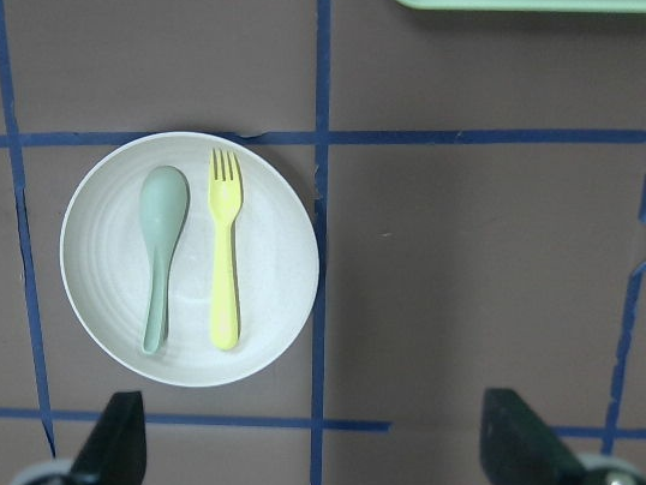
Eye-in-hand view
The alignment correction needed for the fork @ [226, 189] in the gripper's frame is 5.2 cm left and 4.2 cm up.
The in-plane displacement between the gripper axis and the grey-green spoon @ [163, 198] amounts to 9.9 cm left and 3.5 cm up.
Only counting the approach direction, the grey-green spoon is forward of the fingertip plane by 27.6 cm.
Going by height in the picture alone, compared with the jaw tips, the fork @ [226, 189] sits higher.
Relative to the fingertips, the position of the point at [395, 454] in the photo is lower.
